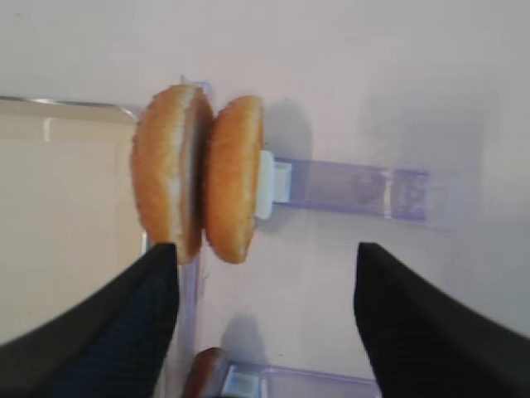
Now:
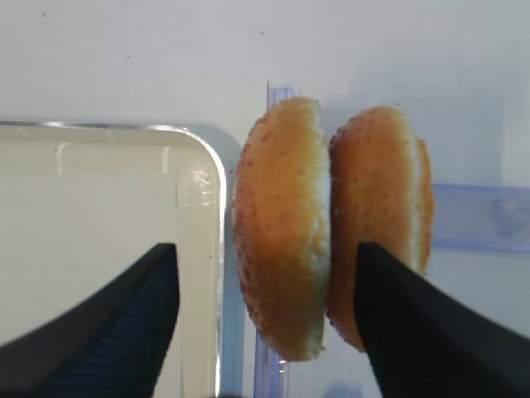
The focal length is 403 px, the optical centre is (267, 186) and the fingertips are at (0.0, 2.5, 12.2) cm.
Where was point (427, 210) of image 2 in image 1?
[255, 160]
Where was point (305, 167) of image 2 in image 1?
[166, 124]
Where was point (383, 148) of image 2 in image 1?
[234, 120]
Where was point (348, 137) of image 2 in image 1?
[219, 114]
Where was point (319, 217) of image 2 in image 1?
[171, 154]
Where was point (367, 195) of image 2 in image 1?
[220, 149]
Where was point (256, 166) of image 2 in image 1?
[142, 124]
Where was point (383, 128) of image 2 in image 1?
[239, 108]
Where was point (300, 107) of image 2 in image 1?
[177, 89]
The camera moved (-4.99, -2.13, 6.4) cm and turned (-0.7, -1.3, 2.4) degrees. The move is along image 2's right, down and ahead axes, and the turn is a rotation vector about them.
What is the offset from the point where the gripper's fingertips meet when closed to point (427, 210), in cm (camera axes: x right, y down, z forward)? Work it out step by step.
Match in image 1: (255, 160)
Lens distortion: small
Corrected for the turn = (255, 160) rotated by (0.7, 1.3, -2.4) degrees = (263, 155)
Parallax in x = 263 - 427 = -164 px
Pixels from centre = 263 - 267 = -4 px
Depth = (focal length * move right - pixels from centre * move ahead) / parallax = (403 * (-4.99) - (-4) * 6.4) / (-164) = (-2010.97 - (-25.6)) / (-164) = -1985.37 / (-164) = 12.1 cm
Right of the camera = (x - centre x) * depth / focal length = (427 - 267) * 12.1 / 403 = 4.8 cm
Down from the camera = (y - centre y) * depth / focal length = (210 - 186) * 12.1 / 403 = 0.7 cm
From the fingertips = (right, down, depth) - fingertips = (4.8, 0.7, 12.1) - (0.0, 2.5, 12.2) = (4.8, -1.8, -0.1) cm
Between the fingers? maybe
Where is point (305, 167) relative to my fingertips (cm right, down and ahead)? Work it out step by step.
Match in image 1: (166, 124)
Lens distortion: small
Corrected for the turn = (166, 124) rotated by (0.7, 1.3, -2.4) degrees = (173, 123)
Parallax in x = 173 - 305 = -132 px
Pixels from centre = 173 - 267 = -94 px
Depth = (focal length * move right - pixels from centre * move ahead) / parallax = (403 * (-4.99) - (-94) * 6.4) / (-132) = (-2010.97 - (-601.6)) / (-132) = -1409.37 / (-132) = 10.7 cm
Right of the camera = (x - centre x) * depth / focal length = (305 - 267) * 10.7 / 403 = 1.0 cm
Down from the camera = (y - centre y) * depth / focal length = (167 - 186) * 10.7 / 403 = -0.5 cm
From the fingertips = (right, down, depth) - fingertips = (1.0, -0.5, 10.7) - (0.0, 2.5, 12.2) = (1.0, -3.0, -1.5) cm
Between the fingers? no
